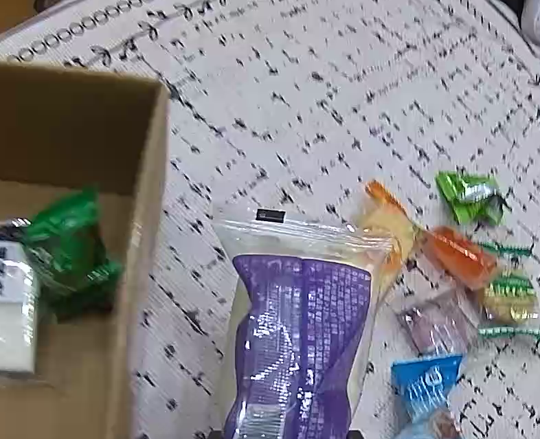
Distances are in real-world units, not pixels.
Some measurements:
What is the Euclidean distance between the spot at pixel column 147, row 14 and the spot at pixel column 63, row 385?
Roughly 27.3 centimeters
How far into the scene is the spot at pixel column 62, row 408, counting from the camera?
Roughly 21.9 centimeters
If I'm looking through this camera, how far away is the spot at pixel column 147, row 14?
Roughly 36.0 centimeters
